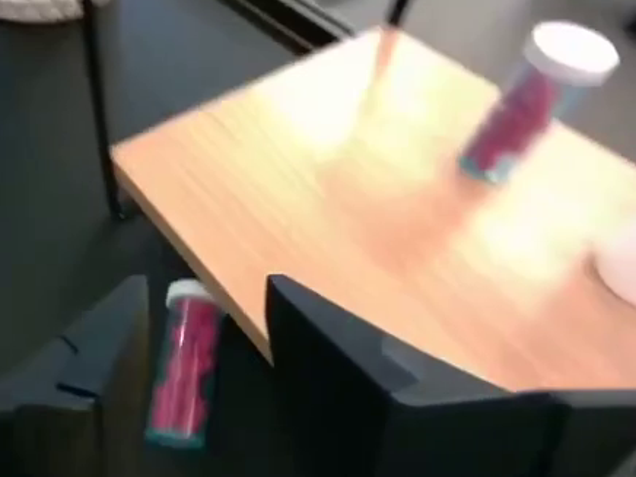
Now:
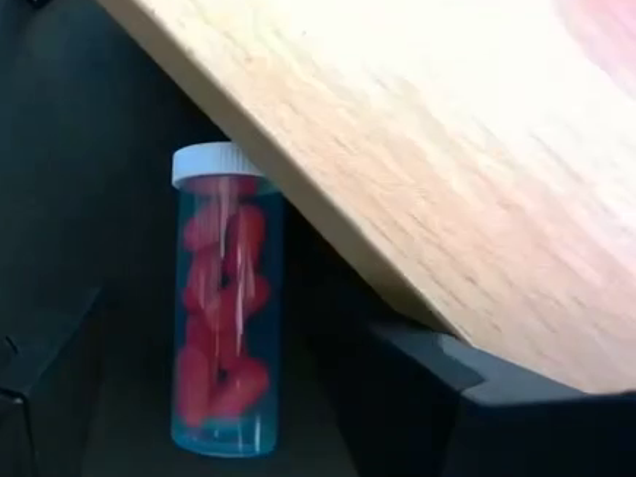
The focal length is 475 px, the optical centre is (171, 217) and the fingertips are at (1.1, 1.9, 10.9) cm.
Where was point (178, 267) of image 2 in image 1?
[163, 349]
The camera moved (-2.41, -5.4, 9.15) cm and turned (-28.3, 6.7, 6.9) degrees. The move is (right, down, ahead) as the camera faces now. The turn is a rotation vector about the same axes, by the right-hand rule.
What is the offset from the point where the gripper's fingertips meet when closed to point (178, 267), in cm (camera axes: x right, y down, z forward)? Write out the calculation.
Same point in image 1: (163, 349)
Lens distortion: small
Without the rotation = (163, 349) rotated by (28.3, -6.7, -6.9) degrees = (108, 113)
Shift in y = 113 - 267 = -154 px
Pixels from centre = 113 - 217 = -104 px
Depth = (focal length · move down - pixels from centre · move ahead) / shift = (475 · (-5.4) - (-104) · 9.15) / (-154) = (-2565 - (-951.6)) / (-154) = -1613.4 / (-154) = 10.5 cm
Right of the camera = (x - centre x) · depth / focal length = (178 - 171) · 10.5 / 475 = 0.2 cm
Down from the camera = (y - centre y) · depth / focal length = (267 - 217) · 10.5 / 475 = 1.1 cm
Offset = (right, down, depth) - fingertips = (0.2, 1.1, 10.5) - (1.1, 1.9, 10.9) = (-0.9, -0.8, -0.4) cm
Would closing now pinch that exact spot? yes
